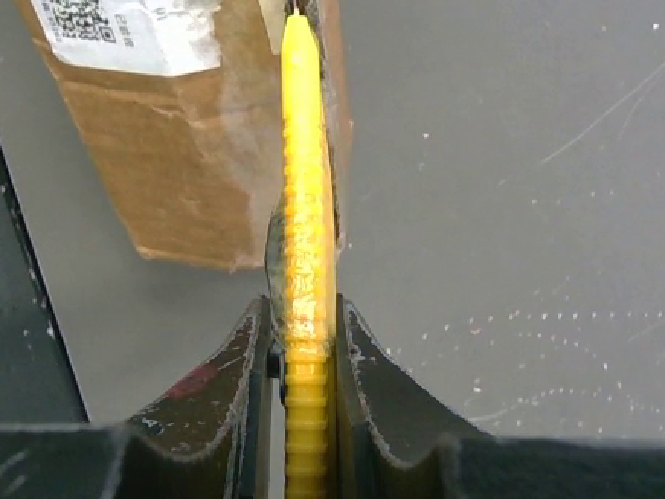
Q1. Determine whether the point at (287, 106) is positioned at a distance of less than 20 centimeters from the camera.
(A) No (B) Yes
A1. B

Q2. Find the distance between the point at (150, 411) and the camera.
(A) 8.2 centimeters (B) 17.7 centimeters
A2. A

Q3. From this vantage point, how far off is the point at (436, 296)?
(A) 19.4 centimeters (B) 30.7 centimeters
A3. B

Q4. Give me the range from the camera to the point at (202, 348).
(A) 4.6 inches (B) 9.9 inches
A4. B

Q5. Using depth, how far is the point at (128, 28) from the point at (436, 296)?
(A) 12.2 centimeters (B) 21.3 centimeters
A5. B

